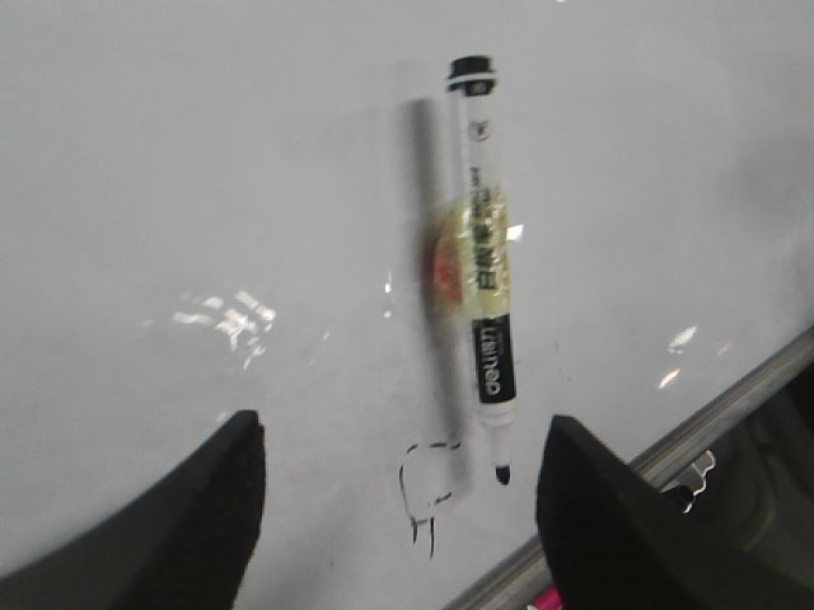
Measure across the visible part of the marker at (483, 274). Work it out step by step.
True size ≈ 14.7 cm
Endpoints: (471, 56), (495, 468)
Size in the image = √((495 − 471)² + (468 − 56)²) = 413 px
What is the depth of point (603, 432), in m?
0.28
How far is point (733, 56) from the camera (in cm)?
32.6
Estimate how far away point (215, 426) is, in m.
0.18
